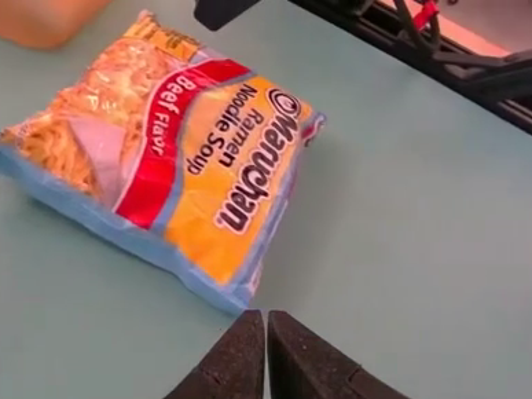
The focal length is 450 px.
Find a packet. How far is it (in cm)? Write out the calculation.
Pixel: (156, 153)
Endpoints: (58, 92), (281, 212)
Span in pixels = √((281 - 58)² + (212 - 92)²) = 253 px
True span ≈ 10.8 cm
Distance = focal length × true span / span in pixels = 450 × 10.8 / 253 = 19.2 cm
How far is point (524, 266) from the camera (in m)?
0.27
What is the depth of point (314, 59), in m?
0.35
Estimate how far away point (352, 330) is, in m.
0.20
